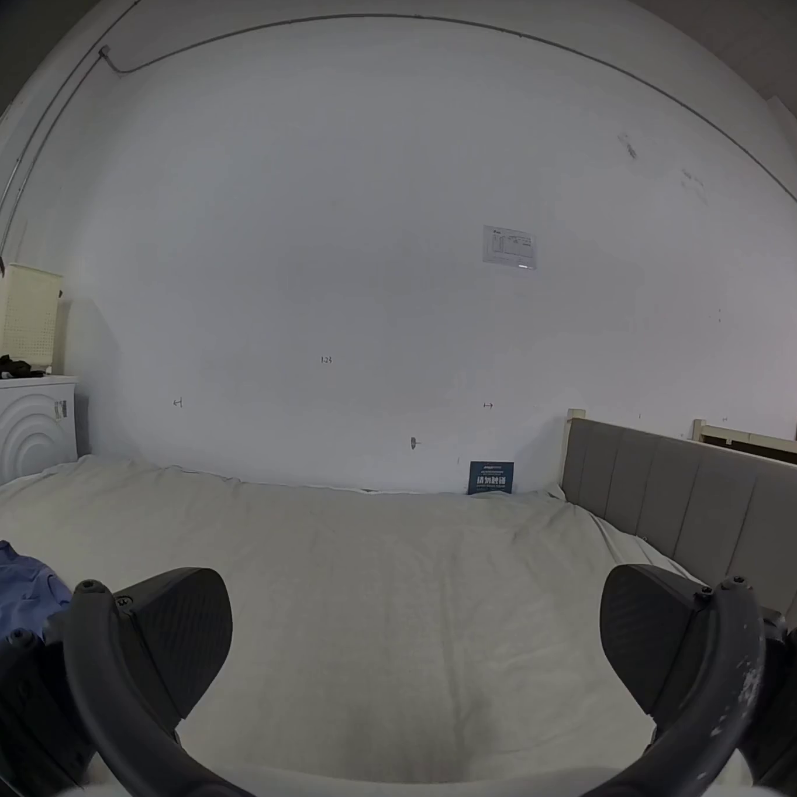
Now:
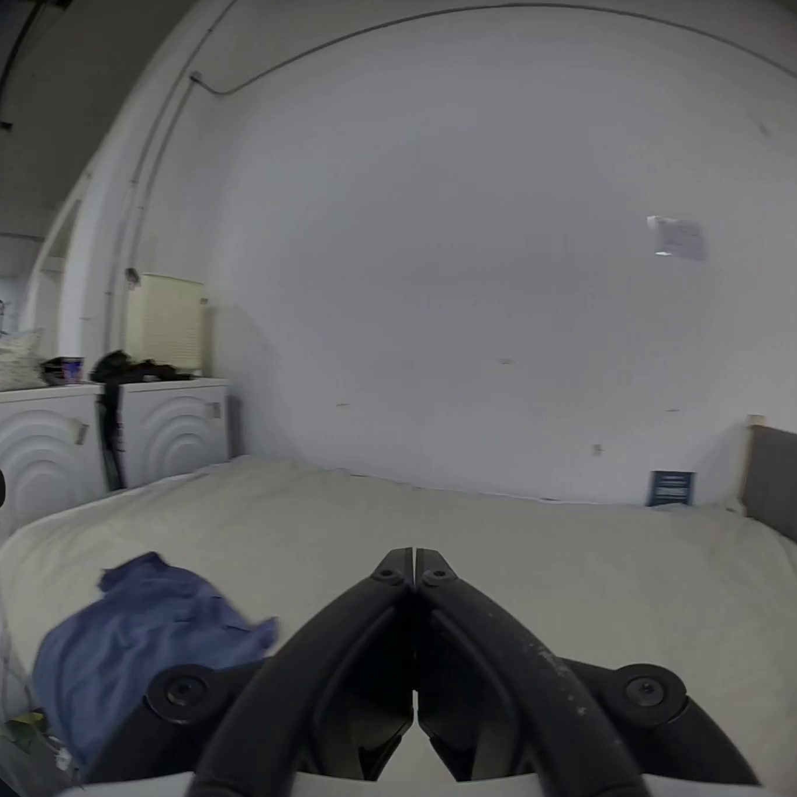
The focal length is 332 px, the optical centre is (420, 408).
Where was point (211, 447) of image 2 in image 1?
[59, 446]
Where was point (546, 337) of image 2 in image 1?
[365, 338]
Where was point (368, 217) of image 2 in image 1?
[215, 216]
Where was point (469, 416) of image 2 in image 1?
[292, 413]
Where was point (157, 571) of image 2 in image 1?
[8, 558]
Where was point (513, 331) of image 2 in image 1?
[334, 331]
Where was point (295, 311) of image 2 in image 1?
[139, 307]
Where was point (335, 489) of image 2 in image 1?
[167, 485]
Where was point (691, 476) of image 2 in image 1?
[510, 465]
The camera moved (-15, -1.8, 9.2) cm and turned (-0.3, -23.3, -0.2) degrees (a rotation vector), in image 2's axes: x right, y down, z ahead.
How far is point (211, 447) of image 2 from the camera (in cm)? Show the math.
Match in image 1: (59, 446)
Lens distortion: too large to triangulate
Depth by eye ≈ 133.5 cm
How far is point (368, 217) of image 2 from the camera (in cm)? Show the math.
Match in image 1: (215, 216)
Lens distortion: too large to triangulate
Depth by eye ≈ 125.0 cm
